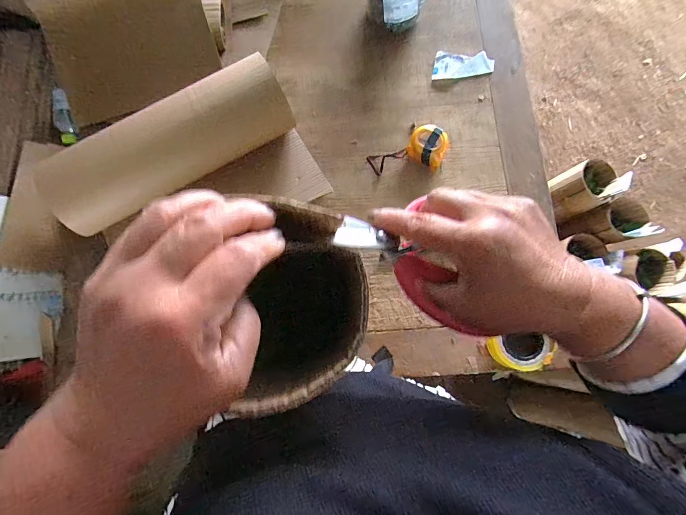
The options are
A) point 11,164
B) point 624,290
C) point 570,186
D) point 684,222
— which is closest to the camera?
point 624,290

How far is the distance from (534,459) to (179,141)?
68.9 centimetres

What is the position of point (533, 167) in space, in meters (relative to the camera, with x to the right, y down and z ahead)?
(0.392, -0.187, 0.730)

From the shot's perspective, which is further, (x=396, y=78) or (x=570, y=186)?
(x=570, y=186)

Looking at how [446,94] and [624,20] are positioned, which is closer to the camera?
[446,94]

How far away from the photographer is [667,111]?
4.645ft

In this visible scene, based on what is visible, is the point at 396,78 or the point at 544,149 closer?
the point at 396,78

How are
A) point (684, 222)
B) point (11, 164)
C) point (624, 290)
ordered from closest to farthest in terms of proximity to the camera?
point (624, 290)
point (11, 164)
point (684, 222)

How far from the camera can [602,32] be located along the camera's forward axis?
1.432 metres

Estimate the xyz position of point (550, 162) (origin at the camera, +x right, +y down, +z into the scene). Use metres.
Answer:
(0.829, -0.381, 1.416)

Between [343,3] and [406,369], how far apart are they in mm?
814

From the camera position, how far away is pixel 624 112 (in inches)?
55.80

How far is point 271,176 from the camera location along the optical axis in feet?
2.409

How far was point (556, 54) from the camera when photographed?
1.439m

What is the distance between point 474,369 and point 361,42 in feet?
2.404

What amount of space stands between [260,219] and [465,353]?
57.8 centimetres

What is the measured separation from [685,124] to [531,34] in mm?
715

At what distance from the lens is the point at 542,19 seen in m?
1.426

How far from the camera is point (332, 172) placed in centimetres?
74.8

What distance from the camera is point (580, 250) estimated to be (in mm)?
983

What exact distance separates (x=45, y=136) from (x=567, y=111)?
1.745m

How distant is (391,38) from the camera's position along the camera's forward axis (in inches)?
31.03

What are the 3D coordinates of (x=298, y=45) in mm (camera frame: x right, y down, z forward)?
(-102, -481, 798)
